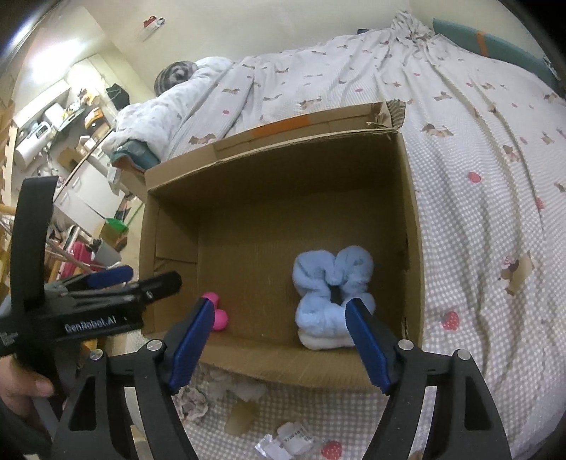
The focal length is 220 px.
### how about the patterned scrunchie at x=191, y=403, is it farther than 40 centimetres from the camera
Answer yes or no.
No

### Can you see an open cardboard box? Answer yes or no.
Yes

### How far is it from pixel x=381, y=239 over to pixel x=243, y=381? In centimeters, please.
The distance from pixel x=381, y=239 to pixel x=243, y=381 is 21.4 centimetres.

### Find a light blue fluffy cloth. Give the pixel, then the depth in centimeters.
x=333, y=283, 20.3 centimetres

